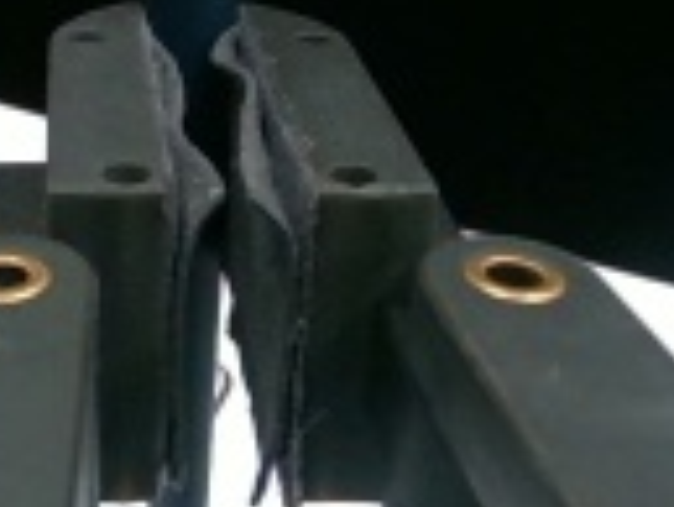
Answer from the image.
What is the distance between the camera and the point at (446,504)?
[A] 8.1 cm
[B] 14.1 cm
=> A
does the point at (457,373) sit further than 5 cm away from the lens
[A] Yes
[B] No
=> A
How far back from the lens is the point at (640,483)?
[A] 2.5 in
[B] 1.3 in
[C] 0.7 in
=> A
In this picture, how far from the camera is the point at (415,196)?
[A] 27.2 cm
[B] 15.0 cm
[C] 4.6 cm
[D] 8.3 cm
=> D
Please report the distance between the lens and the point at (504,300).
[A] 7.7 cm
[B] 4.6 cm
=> A
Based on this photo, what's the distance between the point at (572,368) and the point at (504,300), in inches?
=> 0.3 in.
